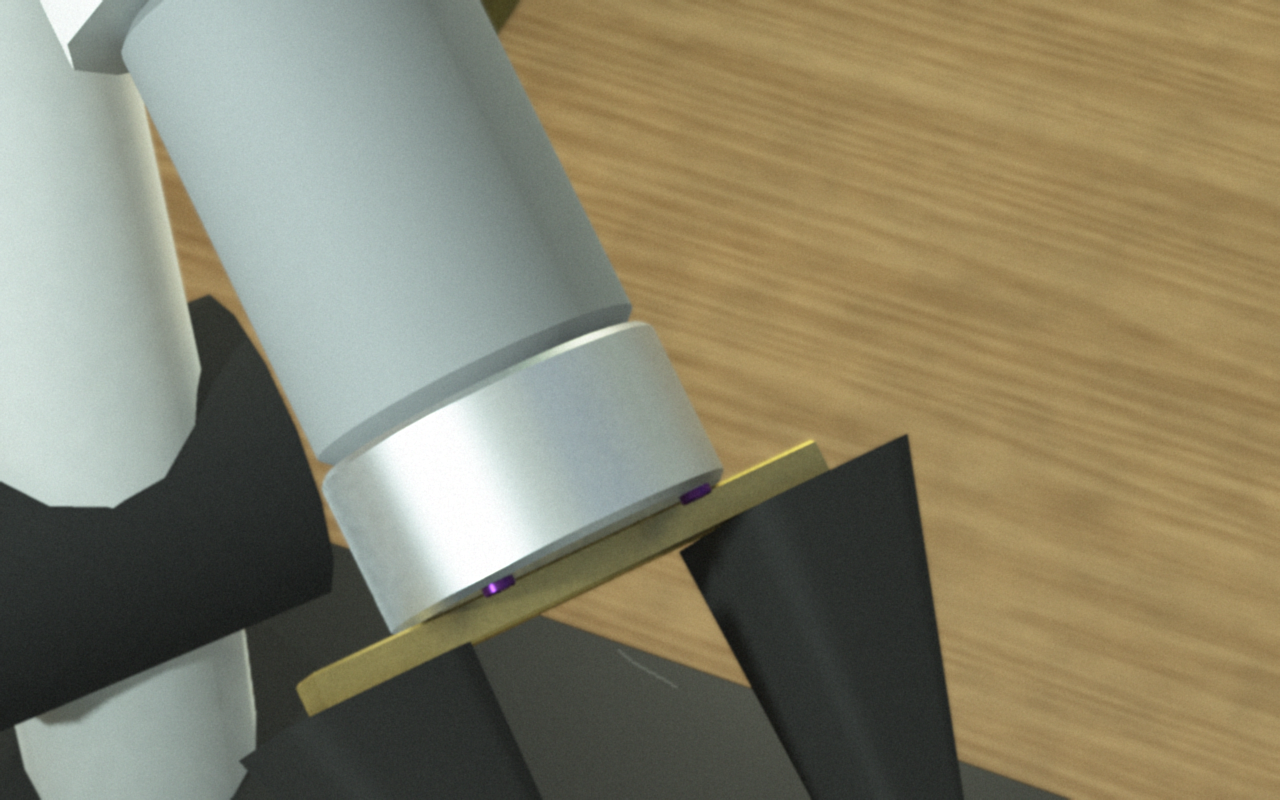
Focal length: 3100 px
- distance camera to point (934, 551): 80.4 inches
- farther of point (930, 797) and point (117, 758): point (117, 758)
- point (41, 728) camera depth: 33.6 inches
- closer to viewer point (1216, 373) vs point (162, 790): point (162, 790)
- depth to point (1150, 217): 88.5 inches
